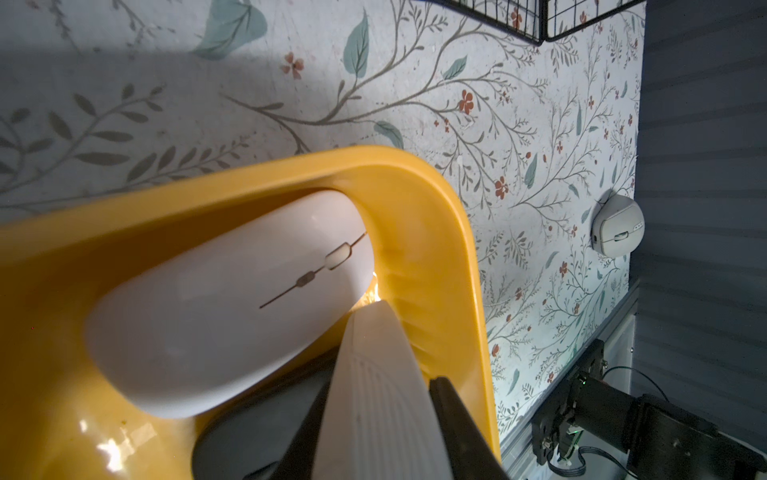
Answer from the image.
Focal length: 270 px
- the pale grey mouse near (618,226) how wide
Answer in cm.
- 6.7 cm
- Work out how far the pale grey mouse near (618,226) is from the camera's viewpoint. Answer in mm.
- 335 mm
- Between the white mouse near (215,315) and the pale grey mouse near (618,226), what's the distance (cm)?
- 42.9 cm
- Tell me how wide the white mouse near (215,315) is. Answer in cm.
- 5.4 cm
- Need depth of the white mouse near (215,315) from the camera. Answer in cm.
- 9.5 cm
